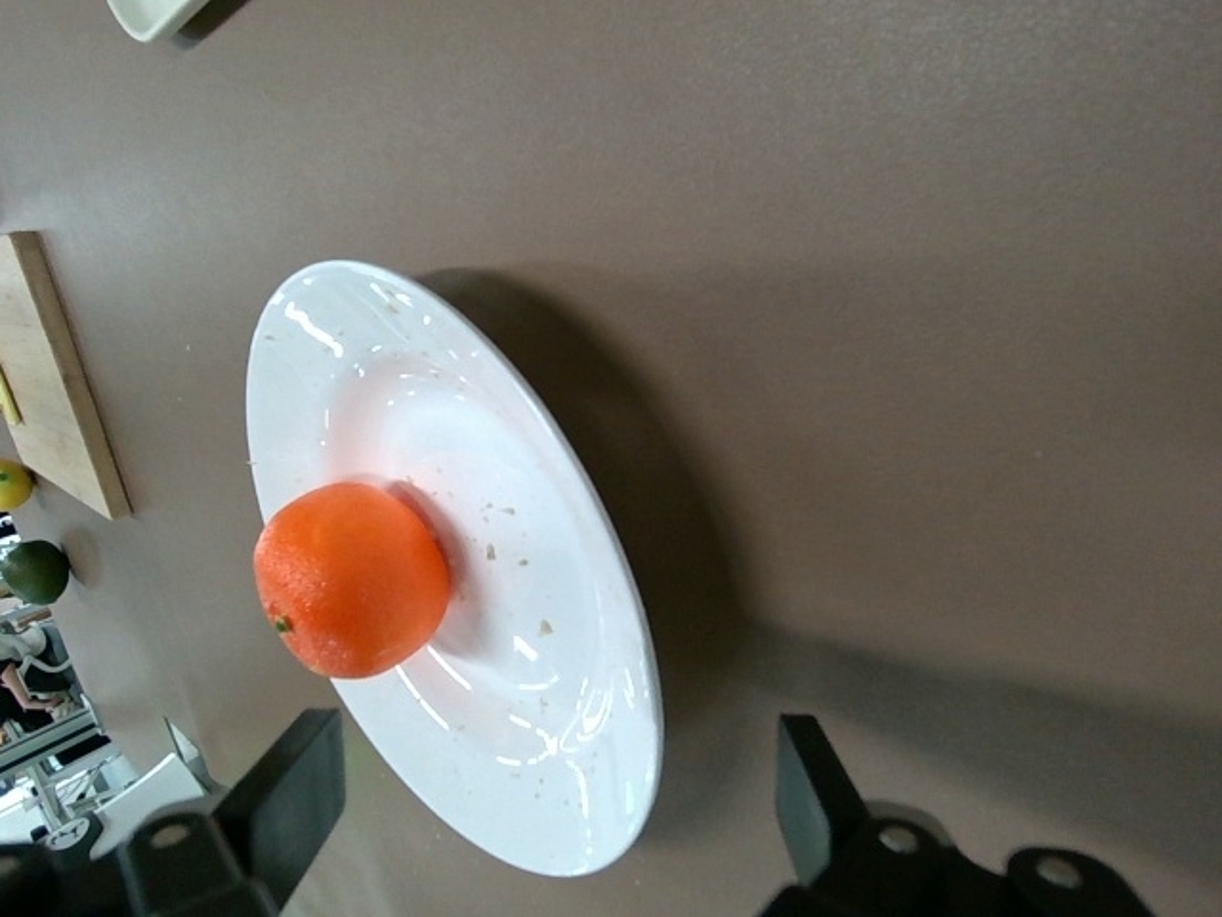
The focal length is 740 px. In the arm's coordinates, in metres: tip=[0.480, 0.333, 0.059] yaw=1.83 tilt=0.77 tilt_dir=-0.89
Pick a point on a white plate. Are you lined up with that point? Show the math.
White plate: pixel (520, 725)
Where the gripper would land if it went straight down: (649, 665)
Error right in the picture ≈ -0.083 m
Error up in the picture ≈ -0.088 m
Picture right, in the arm's axes = (cos(yaw), sin(yaw)) = (cos(1.83), sin(1.83)) = (-0.256, 0.967)
Picture up, in the arm's axes = (-sin(yaw), cos(yaw)) = (-0.967, -0.256)
Move = error right × picture right + error up × picture up = -0.083 × (-0.256, 0.967) + (-0.088) × (-0.967, -0.256) = (0.106, -0.058) m
Target = tip + move = (0.480, 0.333) + (0.106, -0.058) = (0.586, 0.275) m
Length of the move = √(0.106² + (-0.058)²) = 0.121 m
Lined up (within 0.02 m)? 0.121 ≥ 0.02, so no
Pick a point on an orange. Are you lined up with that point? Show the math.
Orange: pixel (350, 564)
Where the gripper would land if it went straight down: (649, 665)
Error right in the picture ≈ -0.128 m
Error up in the picture ≈ -0.017 m (as if seen from straight overhead; perspective puts the point's pixel above the landing spot)
Picture right, in the arm's axes = (cos(yaw), sin(yaw)) = (cos(1.83), sin(1.83)) = (-0.256, 0.967)
Picture up, in the arm's axes = (-sin(yaw), cos(yaw)) = (-0.967, -0.256)
Move = error right × picture right + error up × picture up = -0.128 × (-0.256, 0.967) + (-0.017) × (-0.967, -0.256) = (0.049, -0.119) m
Target = tip + move = (0.480, 0.333) + (0.049, -0.119) = (0.529, 0.214) m
Length of the move = √(0.049² + (-0.119)²) = 0.129 m
Lined up (within 0.02 m)? 0.129 ≥ 0.02, so no
